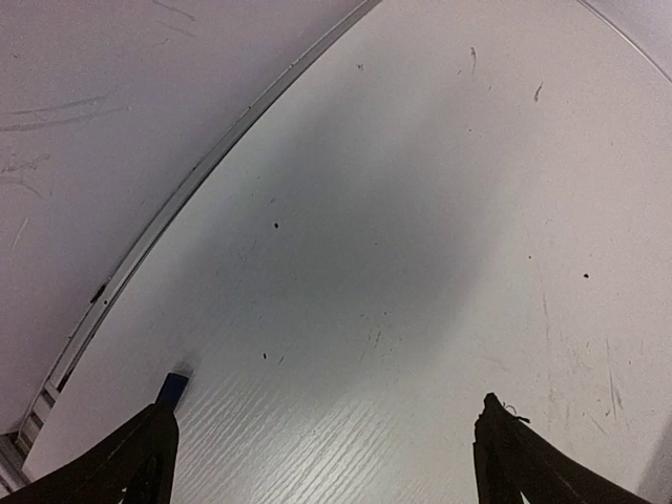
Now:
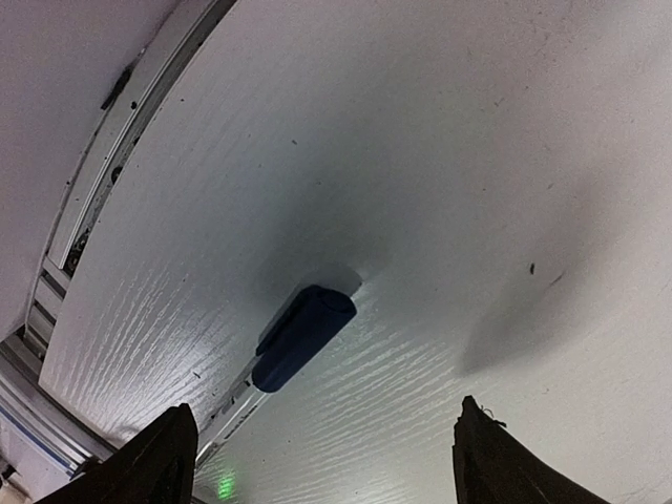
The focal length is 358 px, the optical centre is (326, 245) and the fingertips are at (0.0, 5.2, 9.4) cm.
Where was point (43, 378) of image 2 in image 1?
[27, 465]
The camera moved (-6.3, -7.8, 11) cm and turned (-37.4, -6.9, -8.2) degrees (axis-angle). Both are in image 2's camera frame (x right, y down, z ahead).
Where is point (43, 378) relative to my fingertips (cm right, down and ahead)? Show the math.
Match in image 1: (27, 465)
Lens distortion: too large to triangulate
Estimated depth ≈ 15.4 cm
Right of the camera ≈ -16.6 cm
Down from the camera ≈ 7.8 cm
Offset = (right, down, depth) - fingertips = (-16.6, 7.8, 15.4) - (0.0, 5.2, 9.4) = (-16.6, 2.6, 6.0) cm
If I closed now, would that point be between the fingertips? no
